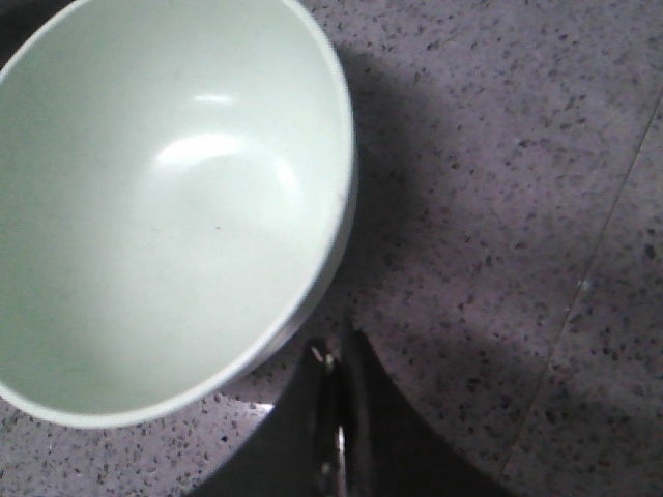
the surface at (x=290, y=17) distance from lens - 0.14 m.
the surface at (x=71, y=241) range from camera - 0.19 m.
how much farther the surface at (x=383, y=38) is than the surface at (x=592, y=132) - 0.03 m.
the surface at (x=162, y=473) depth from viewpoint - 0.17 m.
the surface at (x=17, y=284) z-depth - 0.17 m.
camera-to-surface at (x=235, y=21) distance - 0.16 m.
